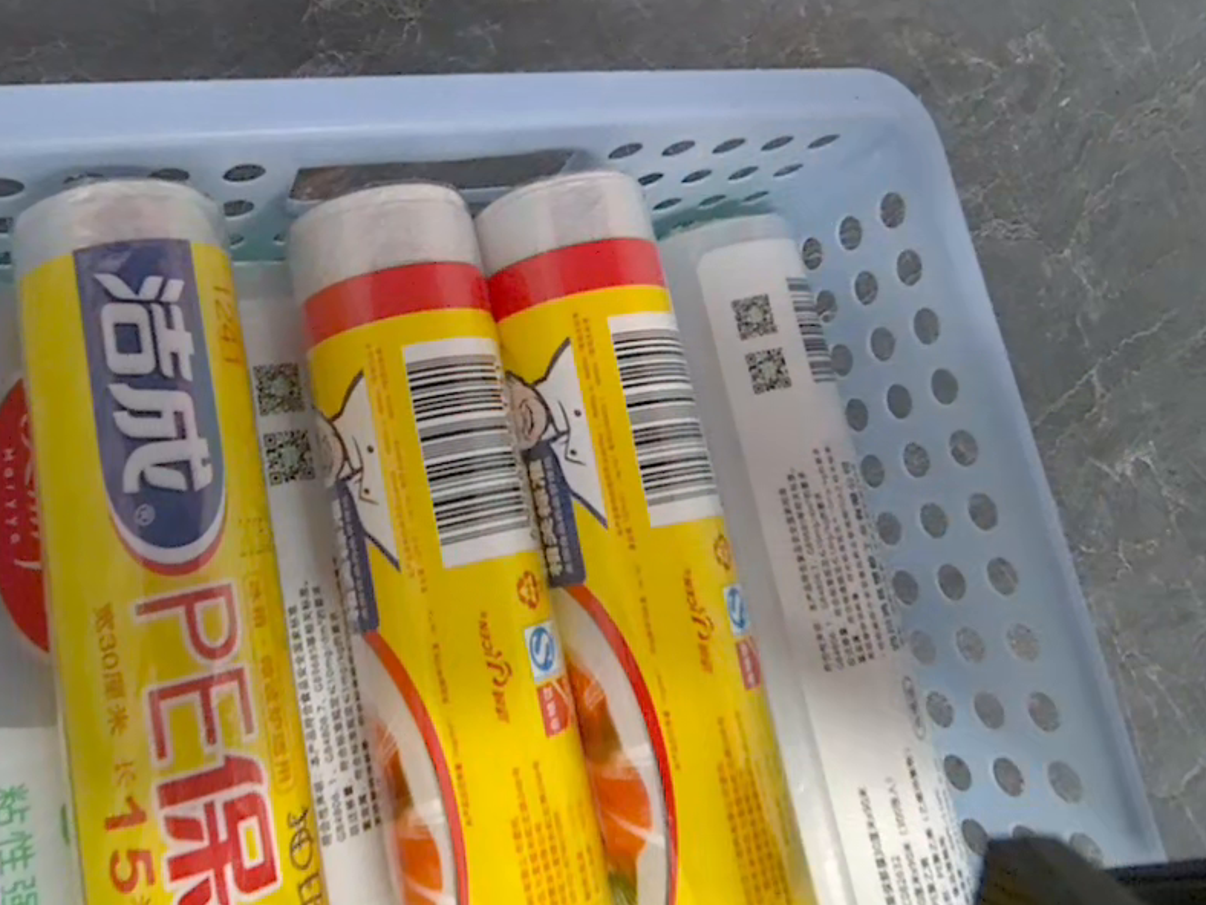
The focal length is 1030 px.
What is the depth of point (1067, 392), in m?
0.367
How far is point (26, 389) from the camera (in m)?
0.179
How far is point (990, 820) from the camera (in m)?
0.253
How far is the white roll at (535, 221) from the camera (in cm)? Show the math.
Real size ~ 3.6 cm
Edge pixels: (478, 234), (641, 200)
Apparent size = sqrt((641 - 478)**2 + (234 - 200)**2) = 167 px
Depth = focal length * real size / apparent size = 1030 * 3.6 / 167 = 22.2 cm
